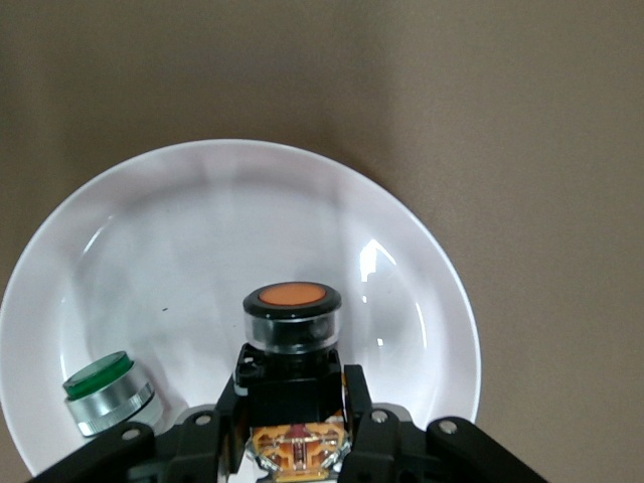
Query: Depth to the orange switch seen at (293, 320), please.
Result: 0.123m
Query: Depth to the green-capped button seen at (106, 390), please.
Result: 0.138m
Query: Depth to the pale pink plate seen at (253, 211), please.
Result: 0.152m
